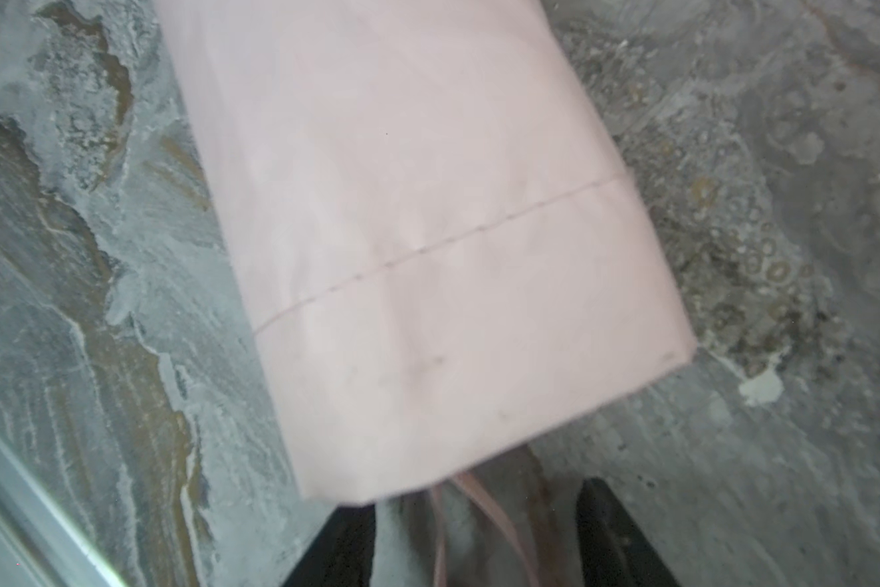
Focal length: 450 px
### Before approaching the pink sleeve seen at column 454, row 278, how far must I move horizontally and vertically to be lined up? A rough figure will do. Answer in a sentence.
Move 5 millimeters to the left and 55 millimeters up to align with the pink sleeve seen at column 454, row 278.

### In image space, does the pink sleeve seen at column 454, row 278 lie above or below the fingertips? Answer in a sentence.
In the image, the pink sleeve seen at column 454, row 278 is above the fingertips.

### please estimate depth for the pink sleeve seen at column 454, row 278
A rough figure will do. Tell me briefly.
Maybe 66 millimeters.

